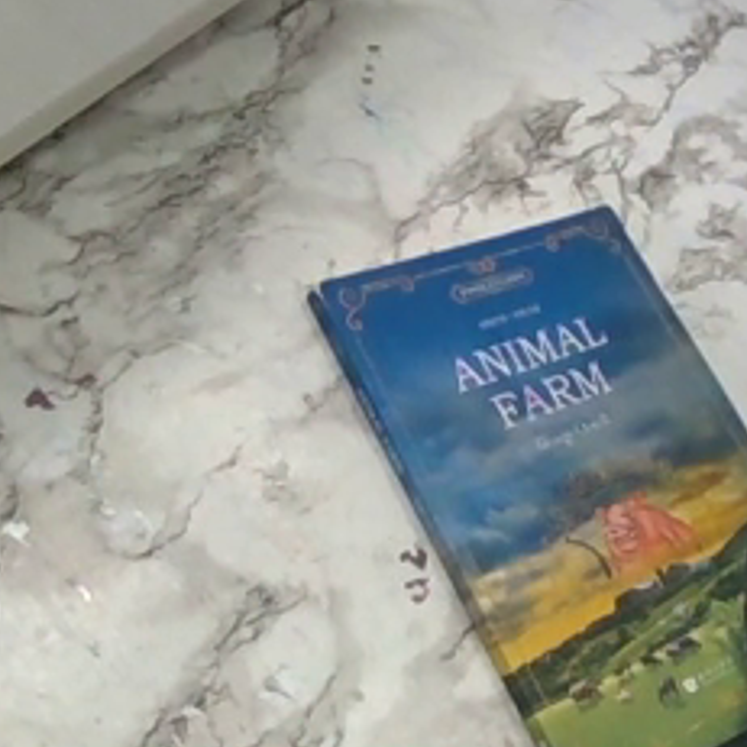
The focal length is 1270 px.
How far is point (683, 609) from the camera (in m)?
0.461
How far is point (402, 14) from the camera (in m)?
0.560
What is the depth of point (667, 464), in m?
0.488
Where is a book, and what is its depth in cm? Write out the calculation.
Location: (577, 460)
Edge pixels: (464, 246), (724, 741)
Size in the image = sqrt((724 - 464)^2 + (741 - 246)^2) = 559 px
Actual size: about 20.7 cm
Depth = focal length * actual size / size in the image = 1270 * 20.7 / 559 = 47.0 cm
